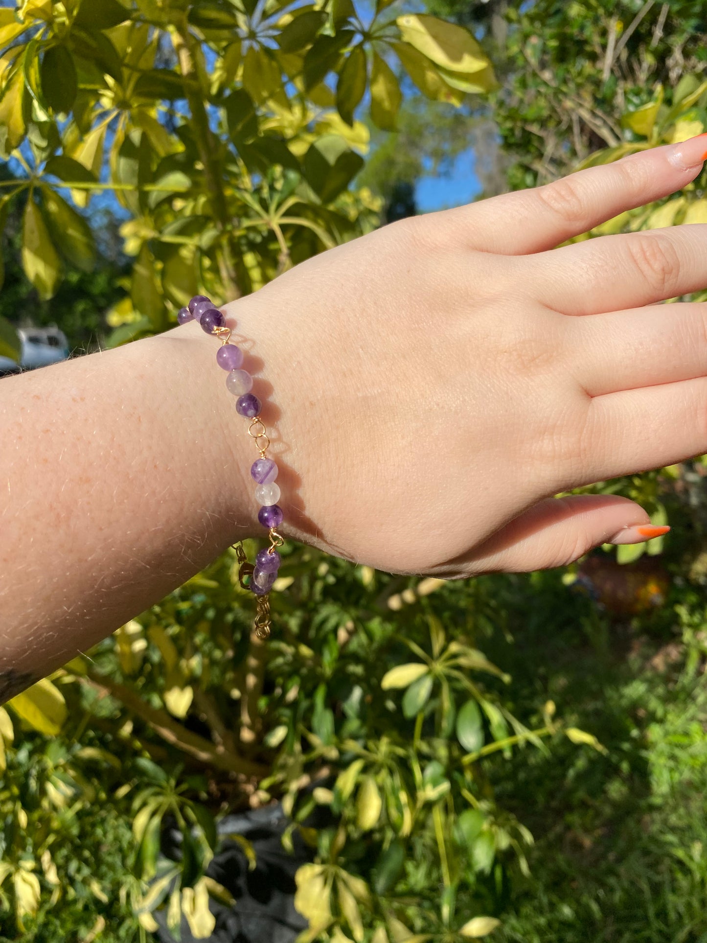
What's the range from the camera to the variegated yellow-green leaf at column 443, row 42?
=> 52.4 cm
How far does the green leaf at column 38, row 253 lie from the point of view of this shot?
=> 58.8 cm
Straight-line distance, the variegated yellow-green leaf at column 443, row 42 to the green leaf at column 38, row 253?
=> 29.5 cm
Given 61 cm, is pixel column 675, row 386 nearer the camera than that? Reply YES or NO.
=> YES
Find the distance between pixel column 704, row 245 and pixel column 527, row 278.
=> 10.6 cm
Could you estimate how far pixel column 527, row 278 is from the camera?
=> 45.9 cm
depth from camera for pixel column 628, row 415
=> 44.5 cm
